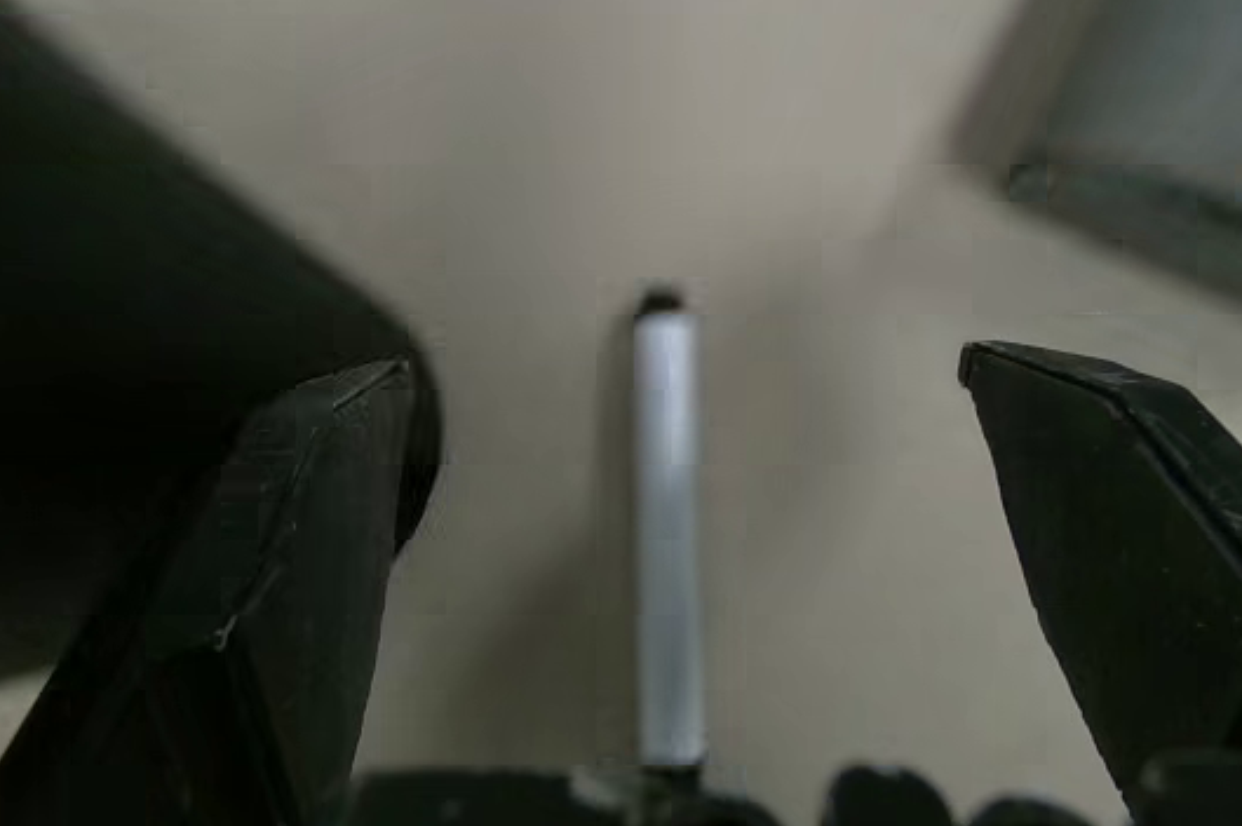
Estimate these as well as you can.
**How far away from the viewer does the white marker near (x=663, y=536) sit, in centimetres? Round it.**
15 cm

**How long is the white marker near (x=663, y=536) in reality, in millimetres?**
75 mm

